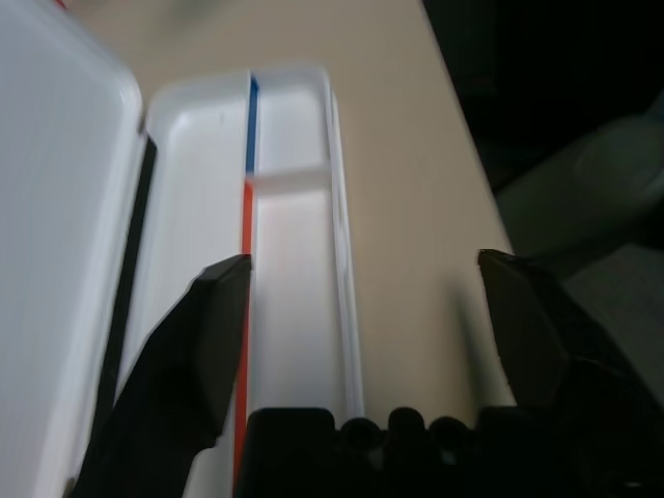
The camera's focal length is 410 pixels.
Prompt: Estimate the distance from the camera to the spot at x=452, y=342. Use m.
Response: The spot at x=452, y=342 lies at roughly 0.135 m from the camera.

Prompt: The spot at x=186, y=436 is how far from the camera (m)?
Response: The depth of the spot at x=186, y=436 is 0.083 m.

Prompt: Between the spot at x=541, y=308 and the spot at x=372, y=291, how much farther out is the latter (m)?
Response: Subtracting the depth of the spot at x=541, y=308 from that of the spot at x=372, y=291 gives 0.060 m.

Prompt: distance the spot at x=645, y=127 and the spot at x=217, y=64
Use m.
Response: Measured in 3D, the distance from the spot at x=645, y=127 to the spot at x=217, y=64 is 0.298 m.

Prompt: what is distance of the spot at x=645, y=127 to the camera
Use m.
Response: From the viewpoint of this photo, the spot at x=645, y=127 is 0.295 m away.

